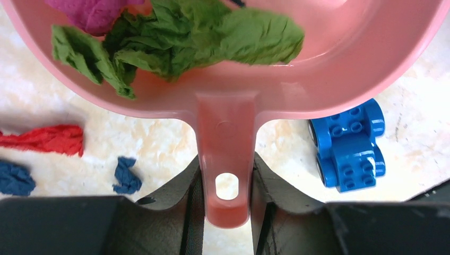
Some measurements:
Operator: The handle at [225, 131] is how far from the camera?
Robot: around 0.102 metres
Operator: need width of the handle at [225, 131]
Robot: around 0.025 metres
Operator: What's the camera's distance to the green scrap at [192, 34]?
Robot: around 0.090 metres
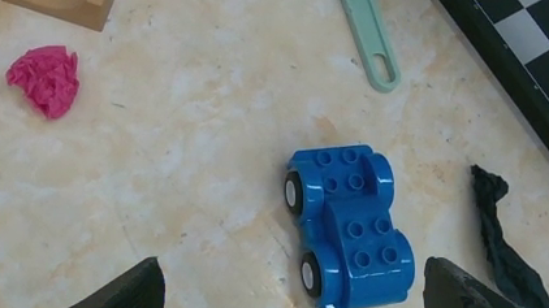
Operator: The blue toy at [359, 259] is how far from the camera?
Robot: around 0.294 metres
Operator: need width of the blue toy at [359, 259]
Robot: around 0.050 metres
